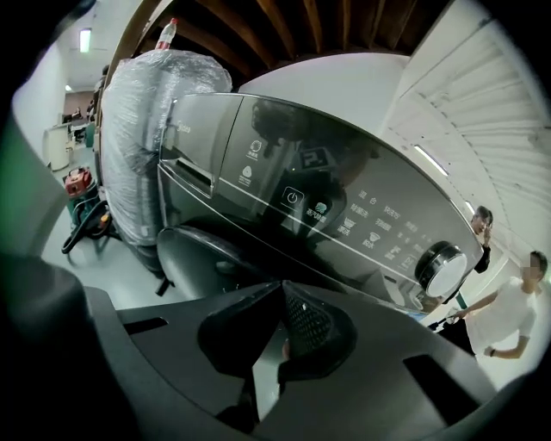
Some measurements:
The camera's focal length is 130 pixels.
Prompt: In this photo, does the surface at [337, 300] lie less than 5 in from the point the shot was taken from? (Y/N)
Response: Y.

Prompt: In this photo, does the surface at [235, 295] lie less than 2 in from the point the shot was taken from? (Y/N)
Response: N.

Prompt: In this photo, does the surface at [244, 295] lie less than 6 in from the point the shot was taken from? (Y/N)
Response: Y.

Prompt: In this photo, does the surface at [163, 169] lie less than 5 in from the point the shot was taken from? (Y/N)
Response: N.

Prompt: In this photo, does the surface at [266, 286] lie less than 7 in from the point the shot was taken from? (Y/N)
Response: Y.

